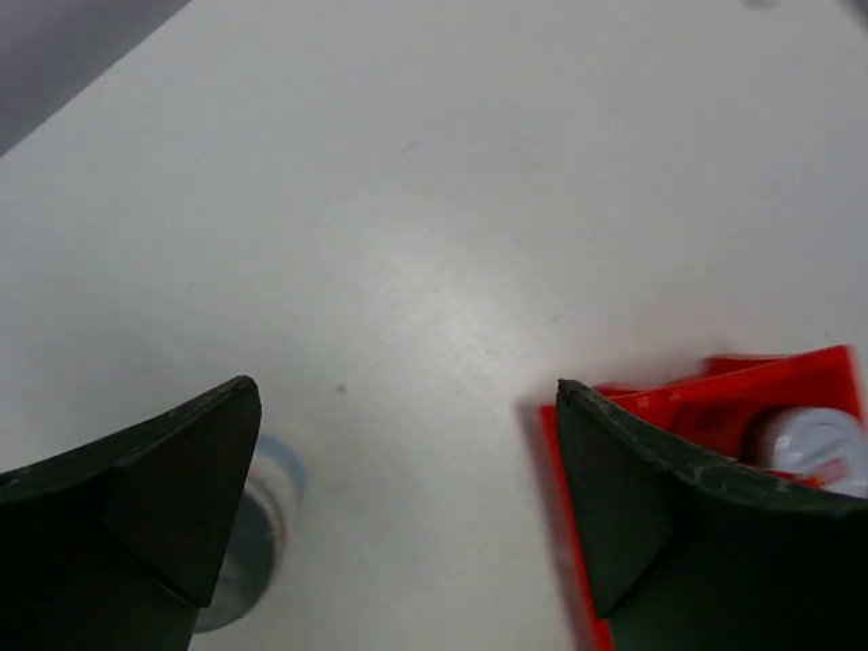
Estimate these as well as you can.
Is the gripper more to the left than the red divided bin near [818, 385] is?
Yes
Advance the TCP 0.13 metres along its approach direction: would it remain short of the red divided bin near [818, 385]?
No
